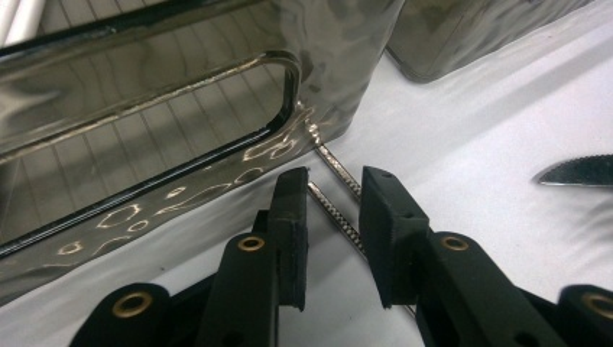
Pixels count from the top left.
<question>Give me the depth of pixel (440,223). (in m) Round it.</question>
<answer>0.12</answer>
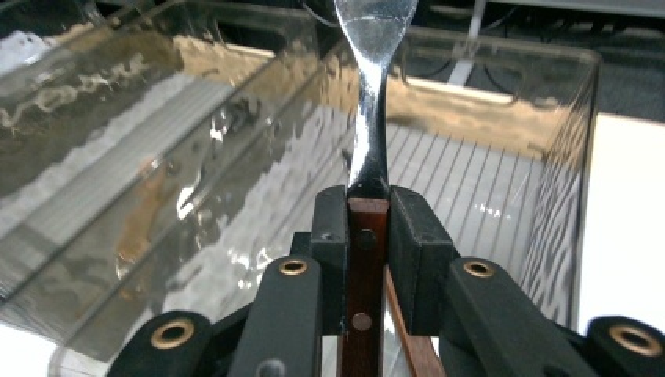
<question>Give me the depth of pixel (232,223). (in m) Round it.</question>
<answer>0.22</answer>
